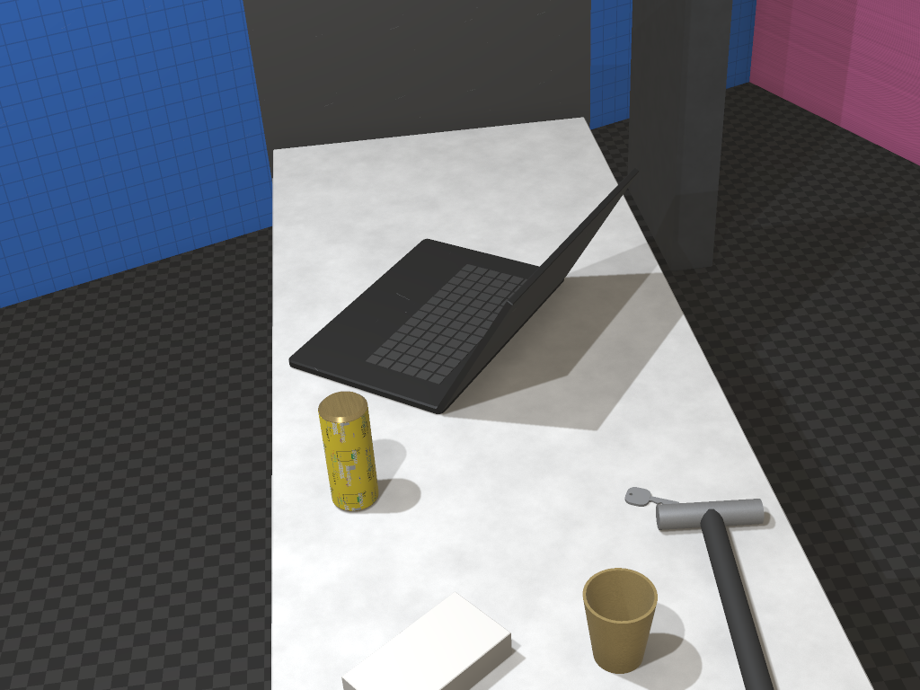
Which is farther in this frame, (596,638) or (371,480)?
(371,480)

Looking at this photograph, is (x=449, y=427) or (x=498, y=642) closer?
(x=498, y=642)

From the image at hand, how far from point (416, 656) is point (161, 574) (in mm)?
1561

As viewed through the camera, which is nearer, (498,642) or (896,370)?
(498,642)

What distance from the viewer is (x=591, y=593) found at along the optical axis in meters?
1.129

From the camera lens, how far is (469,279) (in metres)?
1.695

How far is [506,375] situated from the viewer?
1.526 metres

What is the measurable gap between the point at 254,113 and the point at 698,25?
1323 mm

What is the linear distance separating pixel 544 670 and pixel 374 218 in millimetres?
920

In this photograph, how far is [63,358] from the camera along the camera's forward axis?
3.236 m

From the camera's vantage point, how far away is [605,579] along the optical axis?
3.726 ft

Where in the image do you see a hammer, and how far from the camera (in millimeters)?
(726,573), 1197 millimeters

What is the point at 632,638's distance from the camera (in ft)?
3.598

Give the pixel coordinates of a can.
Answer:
(349,450)

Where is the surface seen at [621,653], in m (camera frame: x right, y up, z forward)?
(0.149, -0.285, 1.111)

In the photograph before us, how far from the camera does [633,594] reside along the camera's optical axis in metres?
1.140

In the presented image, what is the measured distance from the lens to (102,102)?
10.865 feet

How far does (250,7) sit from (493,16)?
402mm

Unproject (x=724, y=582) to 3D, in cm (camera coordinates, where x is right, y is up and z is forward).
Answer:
(26.2, -23.5, 119.0)
